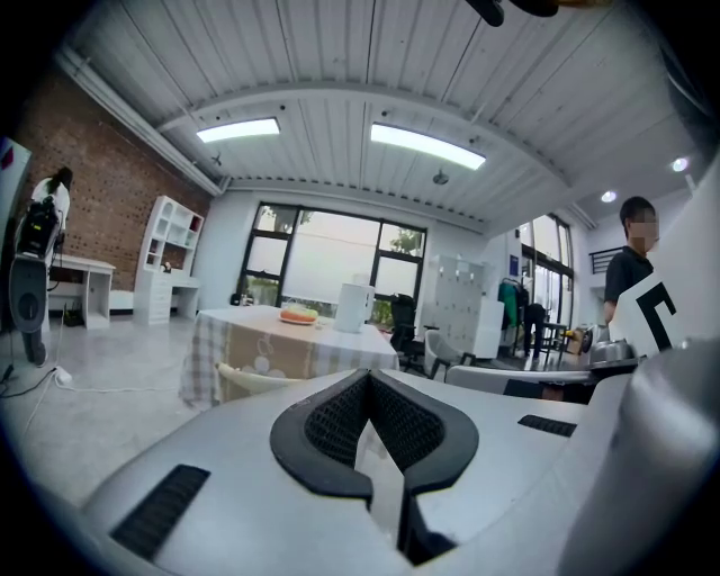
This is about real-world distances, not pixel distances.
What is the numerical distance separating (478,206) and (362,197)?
207.9cm

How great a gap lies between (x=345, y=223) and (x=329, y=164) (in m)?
1.130

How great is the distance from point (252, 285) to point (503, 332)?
4816mm

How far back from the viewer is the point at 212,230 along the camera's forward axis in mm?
2652

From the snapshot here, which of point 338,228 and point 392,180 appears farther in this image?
point 338,228

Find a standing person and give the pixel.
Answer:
(621, 276)

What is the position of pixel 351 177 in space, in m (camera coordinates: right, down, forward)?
(-0.211, -1.810, 2.528)

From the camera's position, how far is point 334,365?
53.9 cm

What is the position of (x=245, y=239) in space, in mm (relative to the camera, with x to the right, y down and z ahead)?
(-2288, -919, 2843)

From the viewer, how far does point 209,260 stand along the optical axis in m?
2.617

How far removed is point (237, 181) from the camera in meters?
2.697

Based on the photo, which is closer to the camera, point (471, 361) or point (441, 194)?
point (471, 361)

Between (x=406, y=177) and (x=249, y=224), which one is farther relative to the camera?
(x=249, y=224)

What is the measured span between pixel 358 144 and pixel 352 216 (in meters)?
1.455

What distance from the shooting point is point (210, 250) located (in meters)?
2.631

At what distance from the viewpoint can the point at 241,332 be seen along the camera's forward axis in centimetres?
51.8

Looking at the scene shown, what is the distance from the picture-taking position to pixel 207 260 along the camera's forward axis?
260.7cm

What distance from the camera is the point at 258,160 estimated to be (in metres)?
2.172
